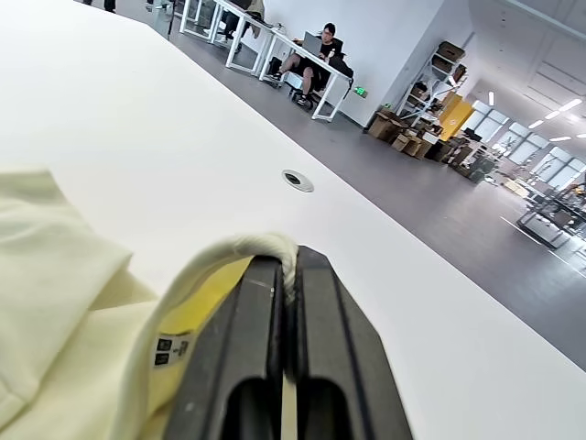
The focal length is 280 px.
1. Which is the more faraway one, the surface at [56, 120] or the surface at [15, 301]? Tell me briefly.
The surface at [56, 120], by depth.
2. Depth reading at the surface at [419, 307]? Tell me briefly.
Depth: 337 mm.
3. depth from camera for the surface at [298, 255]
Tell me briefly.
84 mm or so.
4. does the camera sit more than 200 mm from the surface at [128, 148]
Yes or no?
yes
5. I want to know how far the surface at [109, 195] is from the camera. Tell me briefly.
Looks like 242 mm.
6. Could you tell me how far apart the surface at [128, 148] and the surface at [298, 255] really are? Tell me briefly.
305 mm
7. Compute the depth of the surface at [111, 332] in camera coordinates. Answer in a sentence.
It's 156 mm away.
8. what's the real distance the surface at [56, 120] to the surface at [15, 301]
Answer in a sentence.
It's about 232 mm.
